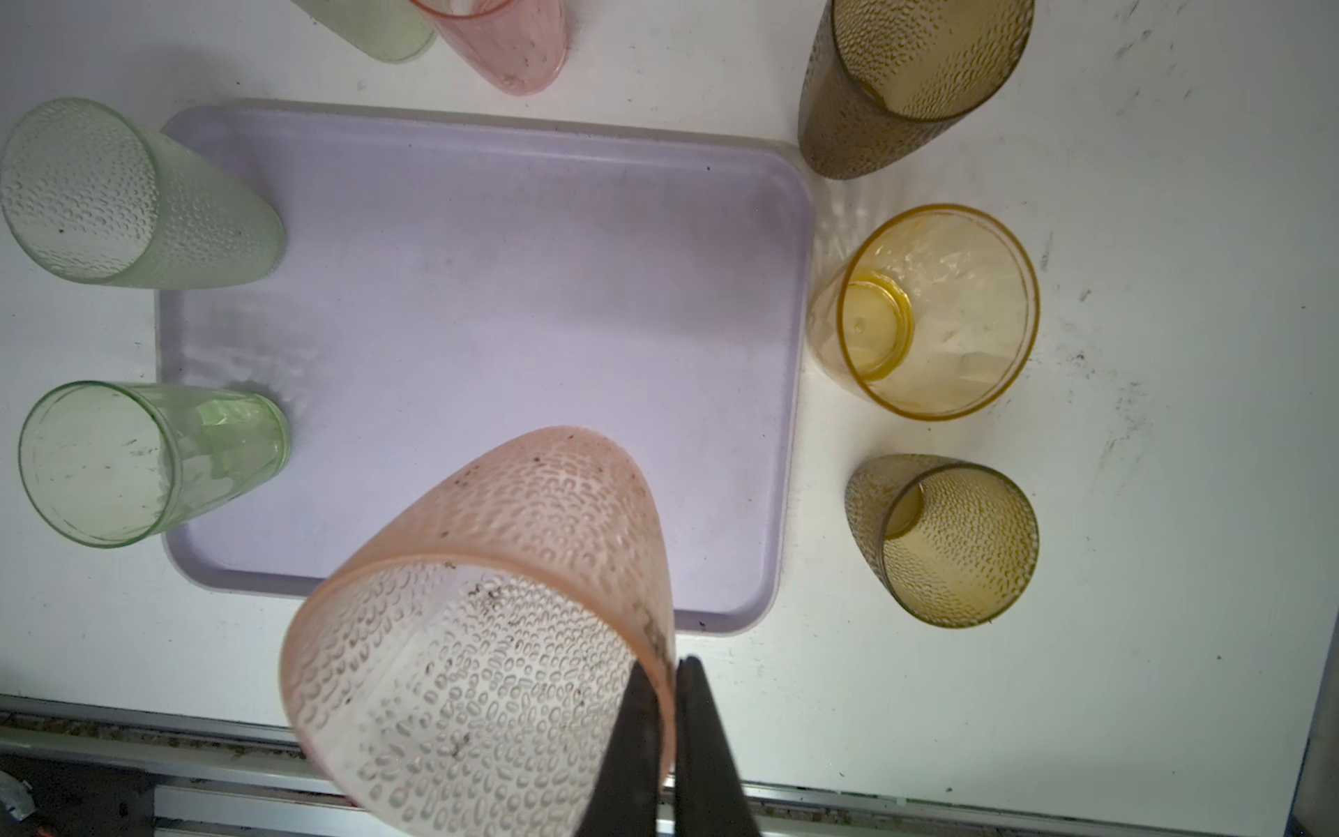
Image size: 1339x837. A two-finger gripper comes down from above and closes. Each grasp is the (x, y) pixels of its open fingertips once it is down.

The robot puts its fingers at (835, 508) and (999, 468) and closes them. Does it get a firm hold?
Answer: Yes

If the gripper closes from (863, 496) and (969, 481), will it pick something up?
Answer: No

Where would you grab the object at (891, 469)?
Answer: [[875, 602], [978, 444]]

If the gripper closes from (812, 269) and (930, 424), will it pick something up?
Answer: Yes

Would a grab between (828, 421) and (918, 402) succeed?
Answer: No

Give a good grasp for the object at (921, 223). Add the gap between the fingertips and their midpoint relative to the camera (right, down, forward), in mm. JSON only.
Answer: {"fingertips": [[876, 218], [884, 424]], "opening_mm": 90, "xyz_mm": [100, -38, 222]}

